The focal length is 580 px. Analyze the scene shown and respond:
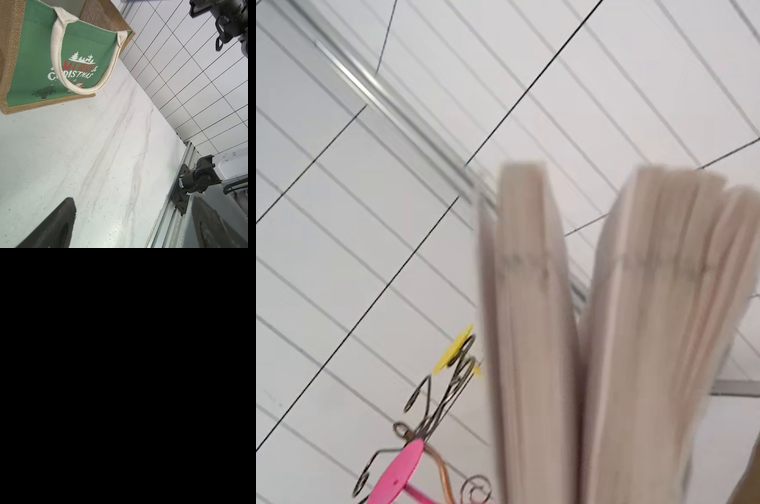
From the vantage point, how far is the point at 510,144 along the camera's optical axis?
76.7cm

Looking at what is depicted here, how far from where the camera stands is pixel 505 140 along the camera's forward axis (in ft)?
2.512

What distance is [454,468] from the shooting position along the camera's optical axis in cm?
82.7

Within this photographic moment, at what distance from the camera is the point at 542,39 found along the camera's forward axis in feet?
1.928

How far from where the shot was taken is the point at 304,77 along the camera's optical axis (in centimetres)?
86.0

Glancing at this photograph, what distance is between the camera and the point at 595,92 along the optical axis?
0.586 m

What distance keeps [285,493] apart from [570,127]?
0.554 meters

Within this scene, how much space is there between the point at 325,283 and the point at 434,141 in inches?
9.51

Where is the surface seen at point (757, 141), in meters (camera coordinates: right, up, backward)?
(0.214, 0.086, -0.485)

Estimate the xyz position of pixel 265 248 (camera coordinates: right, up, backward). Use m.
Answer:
(-0.304, -0.005, -0.800)

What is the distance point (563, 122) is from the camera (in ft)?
2.146

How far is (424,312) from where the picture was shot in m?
0.856

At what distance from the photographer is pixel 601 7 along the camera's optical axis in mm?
507

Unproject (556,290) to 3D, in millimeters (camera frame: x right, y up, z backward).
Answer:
(5, -4, -62)

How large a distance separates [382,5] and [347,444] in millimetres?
508

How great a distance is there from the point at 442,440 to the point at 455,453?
0.027 metres

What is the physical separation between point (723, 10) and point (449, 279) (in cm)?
54.8
